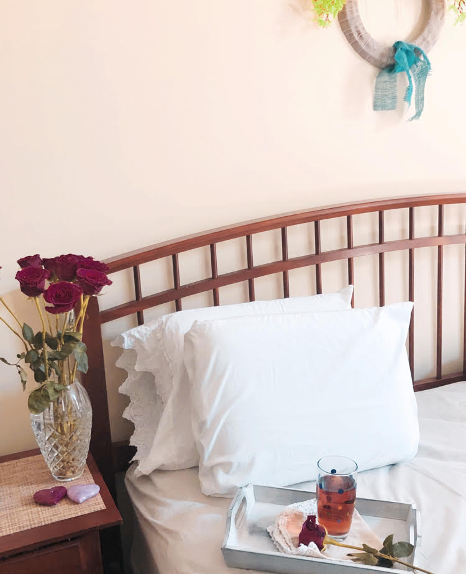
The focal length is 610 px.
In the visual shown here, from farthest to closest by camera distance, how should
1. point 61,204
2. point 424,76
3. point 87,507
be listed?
point 424,76
point 61,204
point 87,507

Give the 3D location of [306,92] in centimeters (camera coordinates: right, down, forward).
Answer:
(21, -56, 174)

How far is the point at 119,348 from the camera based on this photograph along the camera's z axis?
63.9 inches

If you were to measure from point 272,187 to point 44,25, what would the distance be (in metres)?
0.72

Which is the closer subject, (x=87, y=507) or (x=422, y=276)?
(x=87, y=507)

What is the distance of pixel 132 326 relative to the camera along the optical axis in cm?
164

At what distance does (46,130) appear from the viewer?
57.9 inches

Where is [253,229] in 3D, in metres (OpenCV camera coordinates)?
(0.06, -0.16, 1.66)

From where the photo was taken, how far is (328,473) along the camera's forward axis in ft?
3.64

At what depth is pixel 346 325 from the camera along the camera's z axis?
1.46 m

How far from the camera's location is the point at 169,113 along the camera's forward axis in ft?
5.22

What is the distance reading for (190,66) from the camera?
159 cm

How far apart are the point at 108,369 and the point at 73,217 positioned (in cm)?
41

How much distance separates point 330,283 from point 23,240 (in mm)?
916

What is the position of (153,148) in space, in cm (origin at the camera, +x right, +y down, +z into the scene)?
(-21, -36, 159)

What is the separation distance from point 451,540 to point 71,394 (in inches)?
32.3

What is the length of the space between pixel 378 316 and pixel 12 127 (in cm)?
99

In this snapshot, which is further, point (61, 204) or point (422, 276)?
point (422, 276)

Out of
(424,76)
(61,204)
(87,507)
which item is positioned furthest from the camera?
(424,76)

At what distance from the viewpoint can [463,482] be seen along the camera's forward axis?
137 centimetres

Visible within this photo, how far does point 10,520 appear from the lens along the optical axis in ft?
4.06

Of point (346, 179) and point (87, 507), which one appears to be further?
point (346, 179)

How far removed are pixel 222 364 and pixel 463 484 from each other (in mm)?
603
